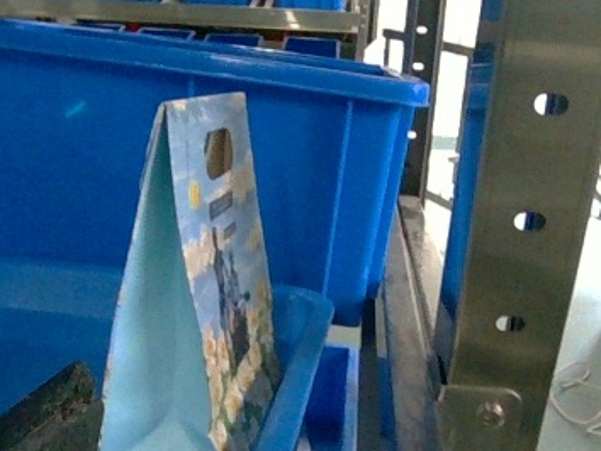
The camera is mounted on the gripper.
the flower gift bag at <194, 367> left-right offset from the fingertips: 6.0 centimeters to the left
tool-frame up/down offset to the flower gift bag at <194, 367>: 10.6 centimeters down
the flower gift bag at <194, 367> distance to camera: 26.1 centimeters
